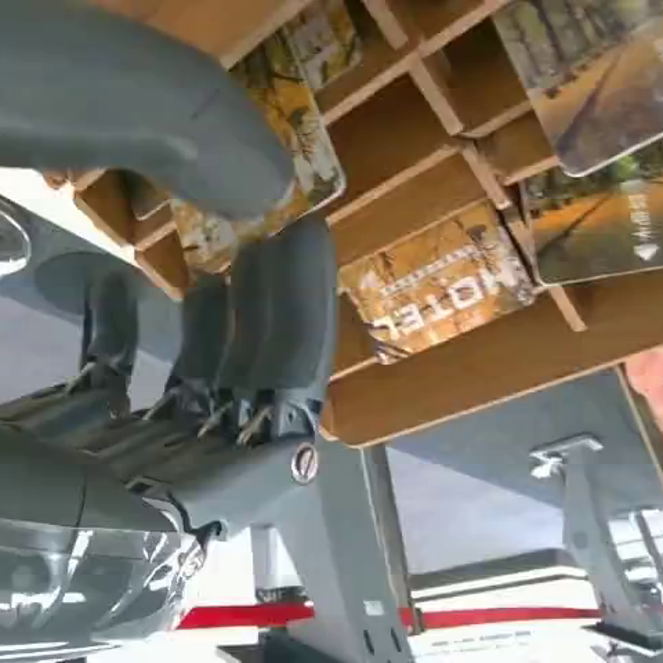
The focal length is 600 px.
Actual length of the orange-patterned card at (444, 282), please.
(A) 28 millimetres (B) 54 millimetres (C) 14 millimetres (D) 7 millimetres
B
